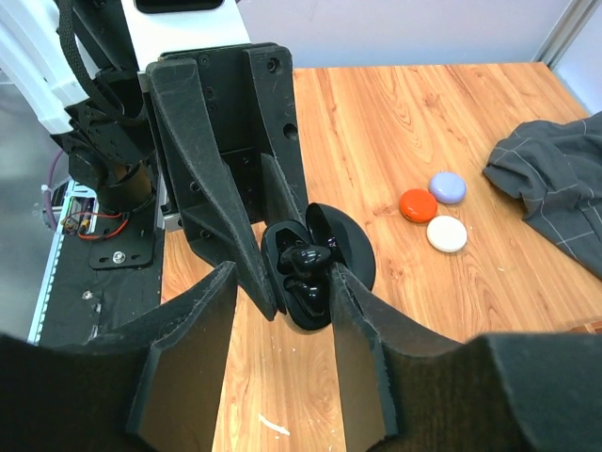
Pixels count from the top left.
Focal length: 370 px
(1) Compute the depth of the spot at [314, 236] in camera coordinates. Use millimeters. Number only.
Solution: 155
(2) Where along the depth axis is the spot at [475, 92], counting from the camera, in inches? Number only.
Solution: 25.7
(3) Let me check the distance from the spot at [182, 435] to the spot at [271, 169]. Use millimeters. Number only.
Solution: 126
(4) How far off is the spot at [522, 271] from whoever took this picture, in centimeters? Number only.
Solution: 45.3
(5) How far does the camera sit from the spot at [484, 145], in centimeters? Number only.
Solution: 57.6
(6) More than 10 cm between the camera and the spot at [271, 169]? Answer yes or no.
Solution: yes
